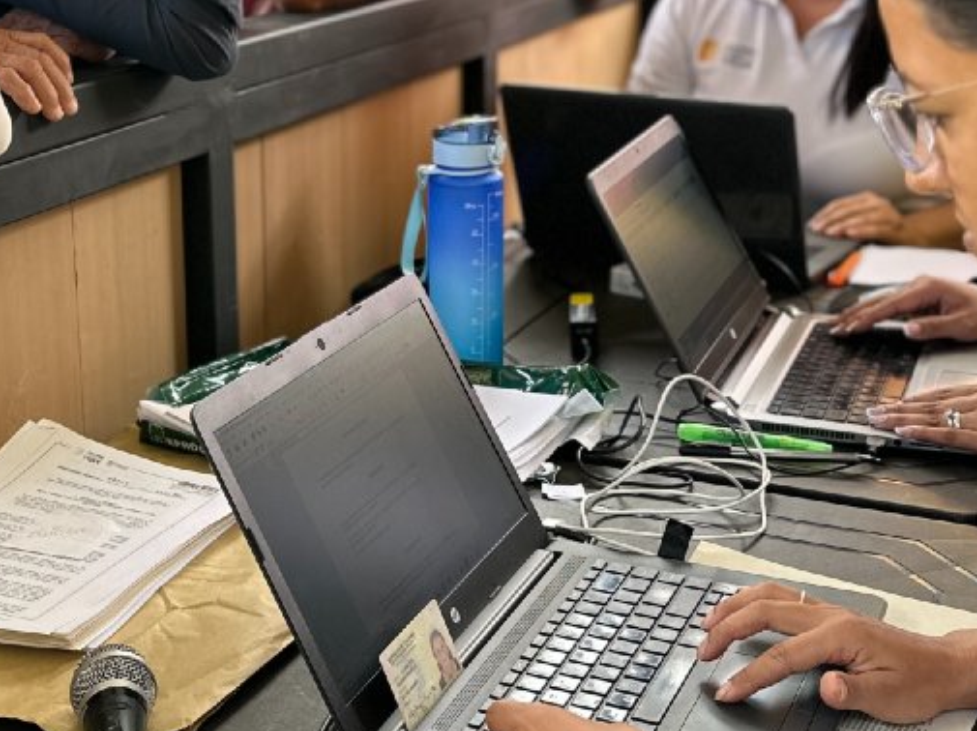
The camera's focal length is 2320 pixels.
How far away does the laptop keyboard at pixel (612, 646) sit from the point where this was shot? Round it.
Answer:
1.4 m
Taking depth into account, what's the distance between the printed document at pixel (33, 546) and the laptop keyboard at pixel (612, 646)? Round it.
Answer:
0.4 m
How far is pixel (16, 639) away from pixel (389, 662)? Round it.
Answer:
0.2 m
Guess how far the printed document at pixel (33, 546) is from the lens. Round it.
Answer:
1.5 m
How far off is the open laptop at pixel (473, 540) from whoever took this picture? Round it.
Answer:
1.4 m
